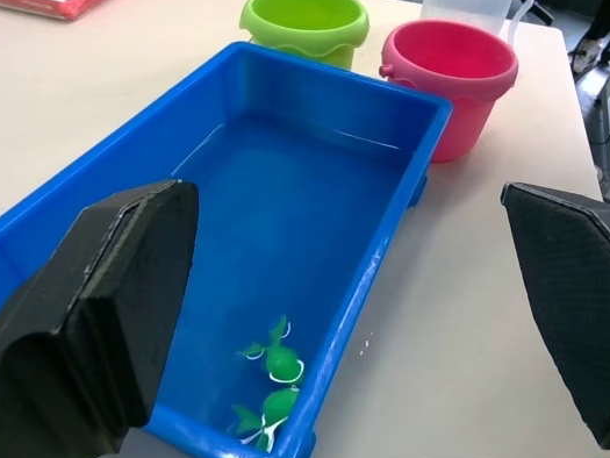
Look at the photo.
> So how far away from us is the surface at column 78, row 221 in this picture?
Around 0.069 meters
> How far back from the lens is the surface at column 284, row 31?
Around 0.360 meters
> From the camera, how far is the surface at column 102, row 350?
Around 0.061 meters
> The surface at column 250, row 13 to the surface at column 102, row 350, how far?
Around 0.366 meters
